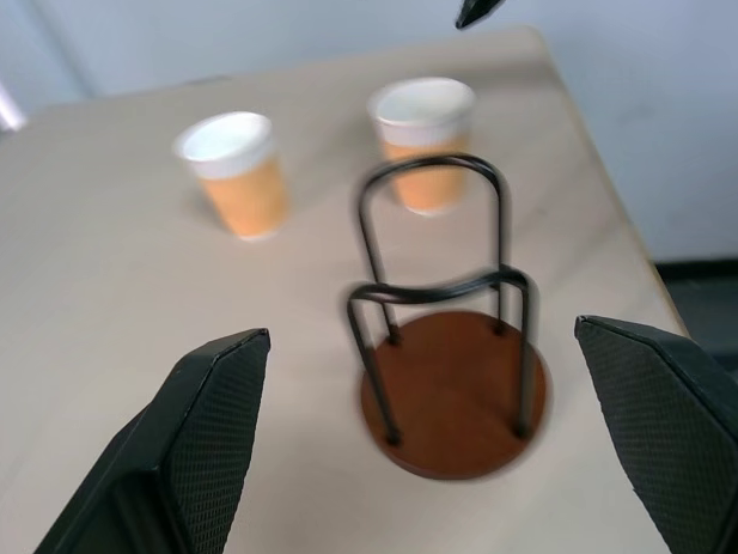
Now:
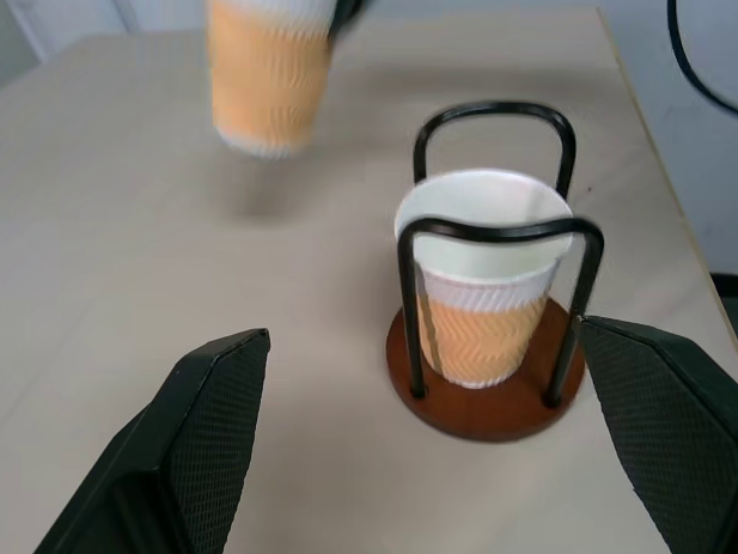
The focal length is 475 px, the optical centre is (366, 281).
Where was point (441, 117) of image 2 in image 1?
[376, 177]
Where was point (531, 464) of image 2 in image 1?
[509, 497]
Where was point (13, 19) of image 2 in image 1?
out of view
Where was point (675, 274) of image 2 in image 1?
[627, 286]
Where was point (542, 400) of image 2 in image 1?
[512, 431]
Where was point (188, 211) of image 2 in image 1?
[154, 278]
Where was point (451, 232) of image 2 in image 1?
[392, 299]
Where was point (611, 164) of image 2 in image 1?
[557, 182]
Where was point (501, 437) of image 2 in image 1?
[477, 473]
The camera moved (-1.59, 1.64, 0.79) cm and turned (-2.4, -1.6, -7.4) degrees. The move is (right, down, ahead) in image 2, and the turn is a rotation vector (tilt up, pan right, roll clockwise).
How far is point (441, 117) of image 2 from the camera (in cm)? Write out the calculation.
Match in image 1: (376, 177)
Lens distortion: small
Without the rotation = (376, 177) rotated by (2.4, 1.6, 7.4) degrees = (404, 159)
Shift in y = 159 − 117 = 42 px
Pixels from centre = 159 − 281 = -122 px
Depth = (focal length × move down − pixels from centre × move ahead) / shift = (475 × 1.64 − (-122) × 0.79) / 42 = (779 − (-96.38)) / 42 = 875.38 / 42 = 20.8 cm
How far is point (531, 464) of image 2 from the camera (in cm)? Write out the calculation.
Match in image 1: (509, 497)
Lens distortion: small
Without the rotation = (509, 497) rotated by (2.4, 1.6, 7.4) degrees = (493, 492)
Shift in x = 493 − 531 = -38 px
Pixels from centre = 493 − 366 = 127 px
Depth = (focal length × move right − pixels from centre × move ahead) / shift = (475 × (-1.59) − 127 × 0.79) / (-38) = (-755.25 − 100.33) / (-38) = -855.58 / (-38) = 22.5 cm
